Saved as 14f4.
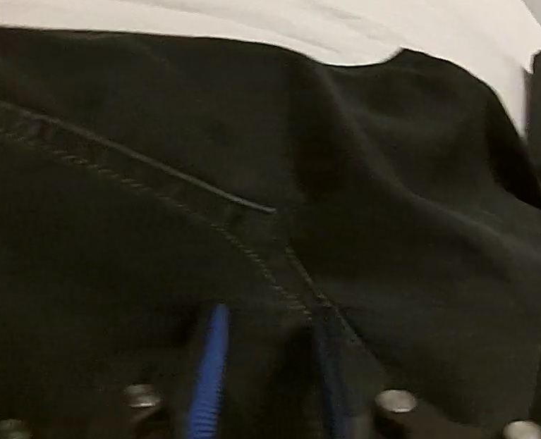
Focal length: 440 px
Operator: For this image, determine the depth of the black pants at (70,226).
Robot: about 0.096 m
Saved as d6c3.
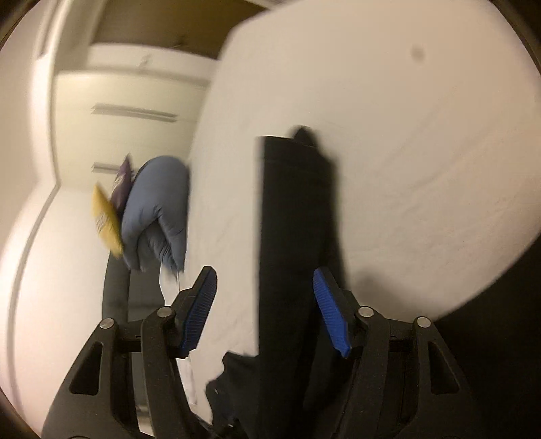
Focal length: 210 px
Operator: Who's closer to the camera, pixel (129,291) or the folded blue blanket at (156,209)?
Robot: the folded blue blanket at (156,209)
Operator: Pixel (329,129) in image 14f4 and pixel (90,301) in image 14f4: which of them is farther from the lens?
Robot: pixel (329,129) in image 14f4
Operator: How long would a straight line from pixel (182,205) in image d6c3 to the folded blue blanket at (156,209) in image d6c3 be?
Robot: about 0.155 m
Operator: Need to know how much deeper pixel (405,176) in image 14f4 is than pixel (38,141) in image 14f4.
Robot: about 0.059 m
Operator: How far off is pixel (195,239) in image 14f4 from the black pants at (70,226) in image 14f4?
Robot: about 0.033 m
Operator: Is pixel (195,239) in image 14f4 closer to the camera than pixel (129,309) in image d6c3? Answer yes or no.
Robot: yes
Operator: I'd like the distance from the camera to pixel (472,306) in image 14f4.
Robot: about 0.138 m
